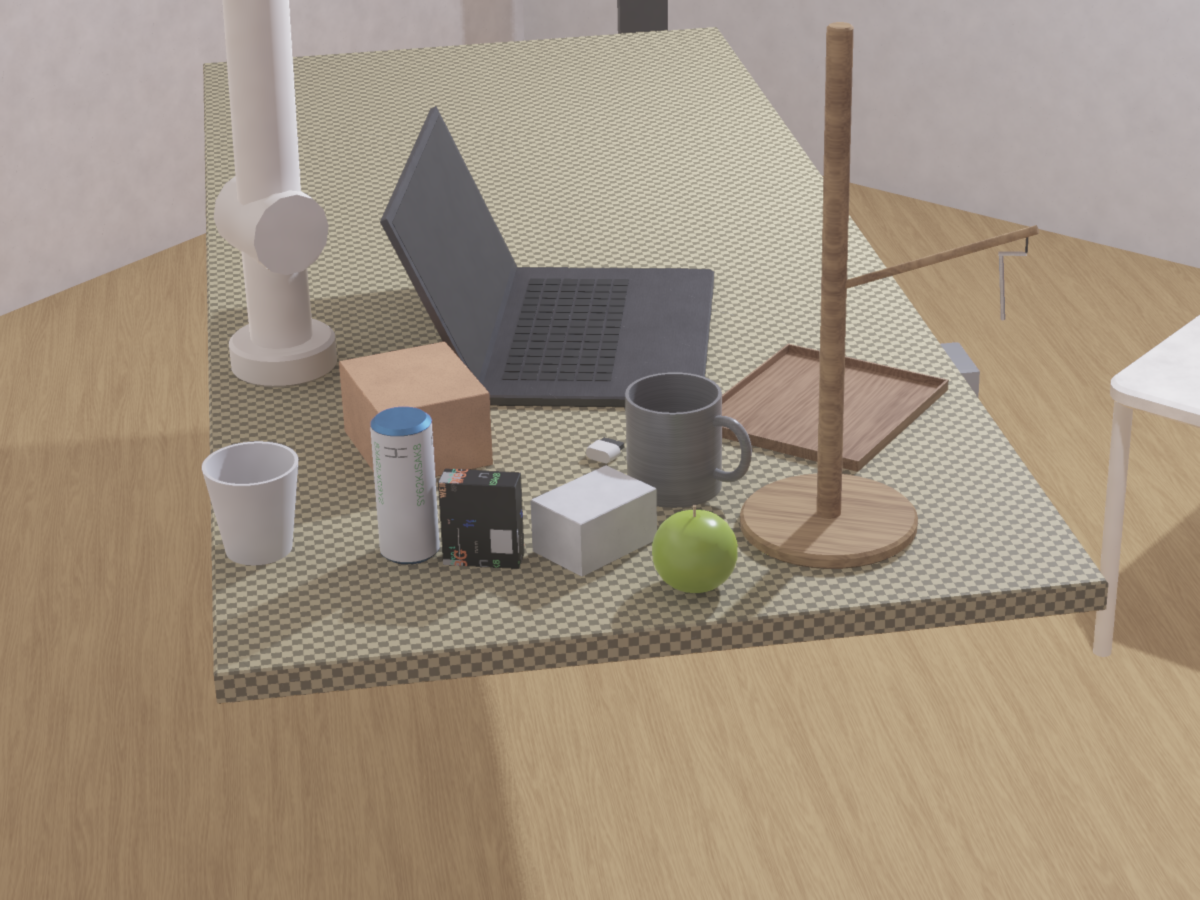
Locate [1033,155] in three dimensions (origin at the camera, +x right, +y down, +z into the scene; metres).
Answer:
(0.951, -0.646, 5.081)

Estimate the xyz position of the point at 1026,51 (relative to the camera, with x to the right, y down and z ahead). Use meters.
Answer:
(0.920, -0.860, 4.996)

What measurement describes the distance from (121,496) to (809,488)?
2246 mm

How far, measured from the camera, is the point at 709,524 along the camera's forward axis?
196.7 centimetres

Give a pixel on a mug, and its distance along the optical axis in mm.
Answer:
(680,438), 2100 mm

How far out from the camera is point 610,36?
3.443 meters

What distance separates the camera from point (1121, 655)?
140.56 inches

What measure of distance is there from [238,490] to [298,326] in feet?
1.338

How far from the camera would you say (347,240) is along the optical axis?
2.742m

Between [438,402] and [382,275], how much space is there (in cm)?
51.1

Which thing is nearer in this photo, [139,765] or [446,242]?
[446,242]

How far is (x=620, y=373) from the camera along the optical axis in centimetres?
236.6

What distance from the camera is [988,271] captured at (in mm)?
4934

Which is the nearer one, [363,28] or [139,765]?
[139,765]

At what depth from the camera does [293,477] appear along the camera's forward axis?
80.16 inches

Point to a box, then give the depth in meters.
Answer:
[426, 390], 2.190 meters

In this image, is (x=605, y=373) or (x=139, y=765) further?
(x=139, y=765)

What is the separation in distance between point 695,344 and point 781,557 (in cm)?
44.5

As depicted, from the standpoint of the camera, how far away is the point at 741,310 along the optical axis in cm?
253.0
